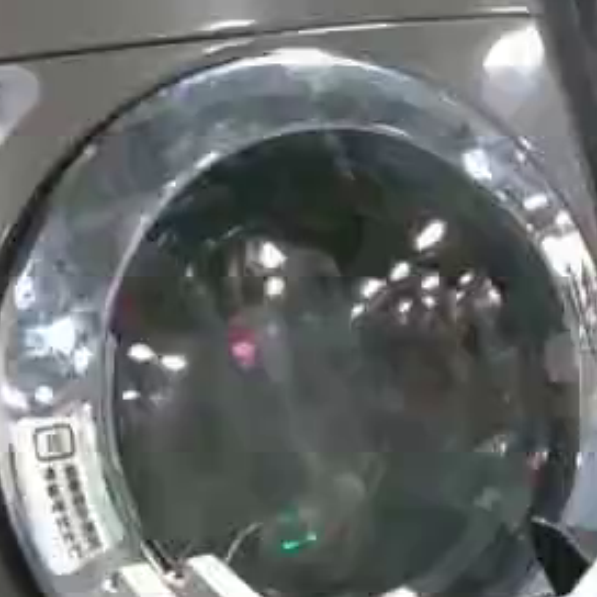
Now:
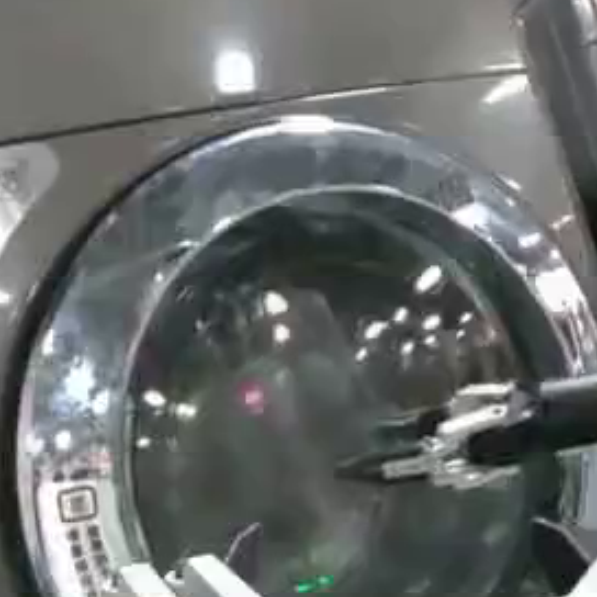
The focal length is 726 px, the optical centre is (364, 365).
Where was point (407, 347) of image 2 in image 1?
[405, 306]
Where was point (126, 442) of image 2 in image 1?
[108, 395]
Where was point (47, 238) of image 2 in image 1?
[25, 166]
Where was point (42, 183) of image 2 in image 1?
[22, 108]
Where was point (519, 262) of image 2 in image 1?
[525, 219]
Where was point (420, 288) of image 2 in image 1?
[421, 242]
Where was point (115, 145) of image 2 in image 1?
[100, 72]
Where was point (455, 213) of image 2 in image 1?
[459, 161]
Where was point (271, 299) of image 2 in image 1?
[262, 242]
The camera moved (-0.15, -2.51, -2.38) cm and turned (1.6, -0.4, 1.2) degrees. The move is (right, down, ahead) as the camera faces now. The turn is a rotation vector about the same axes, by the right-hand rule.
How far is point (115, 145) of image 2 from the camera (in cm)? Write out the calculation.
Same point in image 1: (100, 72)
Lens distortion: small
Corrected for the turn = (100, 72) rotated by (-1.6, 0.4, -1.2) degrees = (103, 101)
Shift in y = 101 - 145 = -44 px
Pixels from centre = 101 - 365 = -264 px
Depth = (focal length * move down - pixels from centre * move ahead) / shift = (726 * (-2.51) - (-264) * (-2.38)) / (-44) = (-1822.26 - 628.32) / (-44) = -2450.58 / (-44) = 55.7 cm
